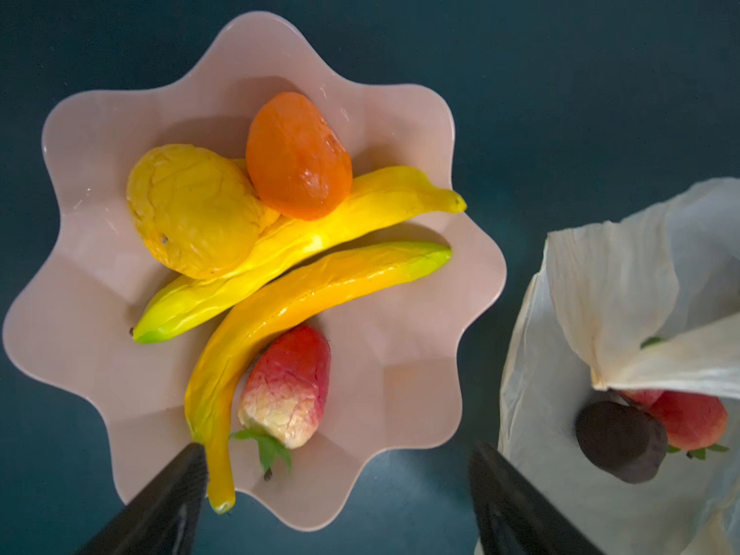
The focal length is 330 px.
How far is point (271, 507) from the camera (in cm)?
19.1
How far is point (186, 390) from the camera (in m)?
0.20
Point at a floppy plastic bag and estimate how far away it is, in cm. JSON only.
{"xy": [701, 527], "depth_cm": 32.5}
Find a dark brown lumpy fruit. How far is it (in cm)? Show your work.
Position in the image: (621, 437)
Opposite edges: (603, 469), (637, 408)
Span in the image = sqrt((637 - 603)^2 + (469 - 408)^2) = 70 px
Physical span: about 5.7 cm
Depth = focal length * physical span / span in the image = 330 * 5.7 / 70 = 26.9 cm
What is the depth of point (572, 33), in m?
0.25
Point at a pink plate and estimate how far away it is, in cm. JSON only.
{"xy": [395, 331], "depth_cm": 23.0}
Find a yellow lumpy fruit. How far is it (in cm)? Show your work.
Position in the image: (201, 216)
Opposite edges: (154, 256), (231, 160)
Span in the image = sqrt((231 - 154)^2 + (256 - 160)^2) = 123 px
Physical span: about 5.8 cm
Depth = focal length * physical span / span in the image = 330 * 5.8 / 123 = 15.6 cm
